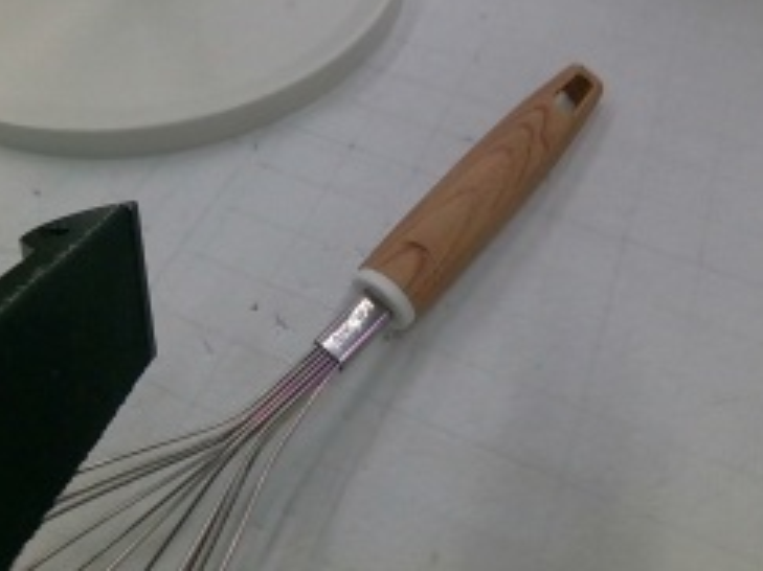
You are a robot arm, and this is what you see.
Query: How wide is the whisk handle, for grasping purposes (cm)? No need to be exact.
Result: 2 cm
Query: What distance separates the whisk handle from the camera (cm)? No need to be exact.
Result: 19 cm
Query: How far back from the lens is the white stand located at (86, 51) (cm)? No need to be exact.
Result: 25 cm
